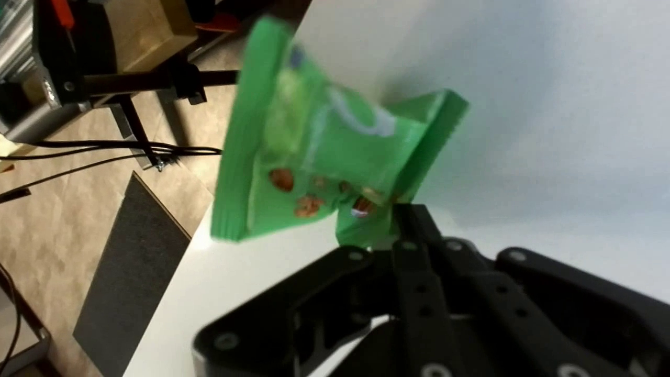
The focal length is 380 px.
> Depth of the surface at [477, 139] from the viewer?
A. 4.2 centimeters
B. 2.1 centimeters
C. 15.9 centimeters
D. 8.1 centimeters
C
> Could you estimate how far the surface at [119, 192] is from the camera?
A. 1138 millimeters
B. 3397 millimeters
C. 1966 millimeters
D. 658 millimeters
C
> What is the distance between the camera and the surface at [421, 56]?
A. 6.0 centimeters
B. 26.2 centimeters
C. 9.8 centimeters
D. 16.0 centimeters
D
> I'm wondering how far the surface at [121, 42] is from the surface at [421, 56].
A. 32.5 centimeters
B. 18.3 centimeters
A
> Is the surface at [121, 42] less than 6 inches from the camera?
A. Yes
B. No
B
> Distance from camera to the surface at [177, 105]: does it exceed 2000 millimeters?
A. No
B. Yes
A
